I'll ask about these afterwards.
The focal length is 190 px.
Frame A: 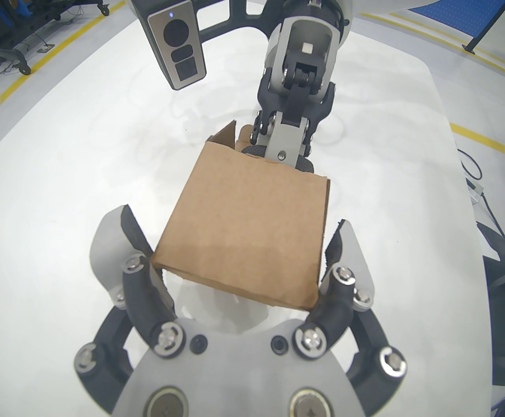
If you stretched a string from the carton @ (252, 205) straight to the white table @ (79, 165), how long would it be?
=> Between the carton @ (252, 205) and the white table @ (79, 165), the distance is 20.8cm.
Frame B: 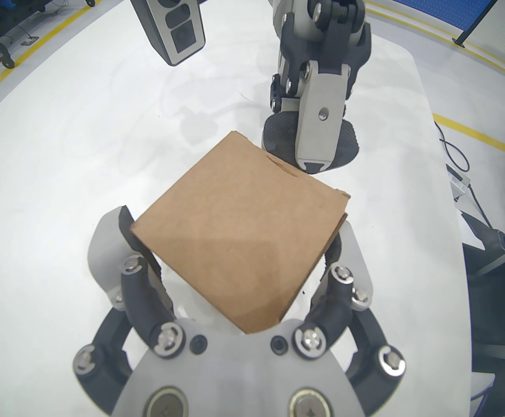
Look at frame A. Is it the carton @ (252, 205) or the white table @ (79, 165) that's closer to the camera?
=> In the comparison between the carton @ (252, 205) and the white table @ (79, 165), the closer to the camera is the carton.
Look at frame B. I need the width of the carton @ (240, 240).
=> From the image, the width of the carton @ (240, 240) is estimated at 8.1cm.
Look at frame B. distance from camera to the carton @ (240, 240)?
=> The camera is separated from the carton @ (240, 240) by 9.0cm.
